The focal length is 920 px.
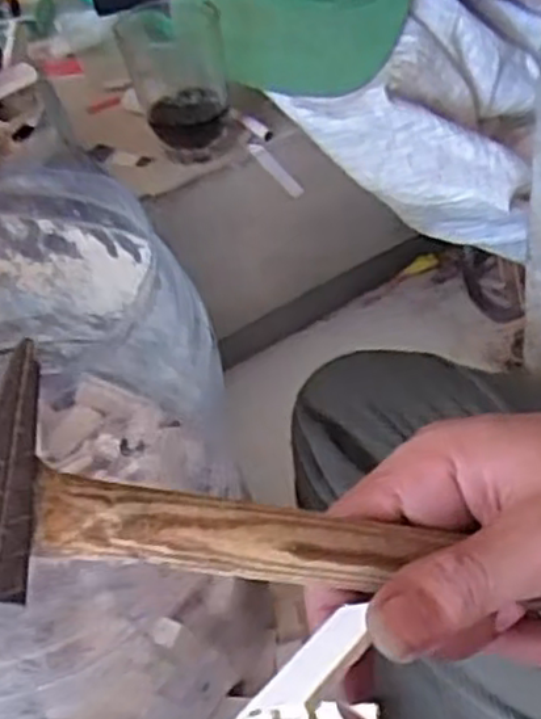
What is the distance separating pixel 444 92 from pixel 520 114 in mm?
90

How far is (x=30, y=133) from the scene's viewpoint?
612 millimetres

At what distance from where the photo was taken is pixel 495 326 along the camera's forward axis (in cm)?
79.6

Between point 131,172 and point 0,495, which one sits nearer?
point 0,495

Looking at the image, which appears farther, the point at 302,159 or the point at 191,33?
the point at 302,159

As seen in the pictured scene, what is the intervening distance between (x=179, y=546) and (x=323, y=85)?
21.71 inches

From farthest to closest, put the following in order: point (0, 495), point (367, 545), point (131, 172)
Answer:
point (131, 172)
point (367, 545)
point (0, 495)

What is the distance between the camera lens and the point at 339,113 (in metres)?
0.668

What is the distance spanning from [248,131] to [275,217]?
0.226ft

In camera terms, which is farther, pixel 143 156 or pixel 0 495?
pixel 143 156

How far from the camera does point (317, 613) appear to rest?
0.258 m

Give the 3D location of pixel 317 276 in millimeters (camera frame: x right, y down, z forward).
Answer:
(40, -70, 778)

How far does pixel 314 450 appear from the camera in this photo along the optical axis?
574 millimetres

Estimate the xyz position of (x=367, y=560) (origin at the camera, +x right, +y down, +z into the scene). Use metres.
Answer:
(0.027, 0.057, 0.255)

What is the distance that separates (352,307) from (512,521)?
23.43 inches

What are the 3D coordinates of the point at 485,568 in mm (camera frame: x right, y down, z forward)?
(58, 57, 243)

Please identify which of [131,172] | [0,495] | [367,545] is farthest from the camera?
[131,172]

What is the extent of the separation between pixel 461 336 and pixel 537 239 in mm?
164

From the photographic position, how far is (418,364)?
0.601m

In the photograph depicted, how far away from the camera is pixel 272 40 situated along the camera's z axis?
0.664 metres

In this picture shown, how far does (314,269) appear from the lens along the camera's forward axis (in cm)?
77.1

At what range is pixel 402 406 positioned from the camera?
555 mm
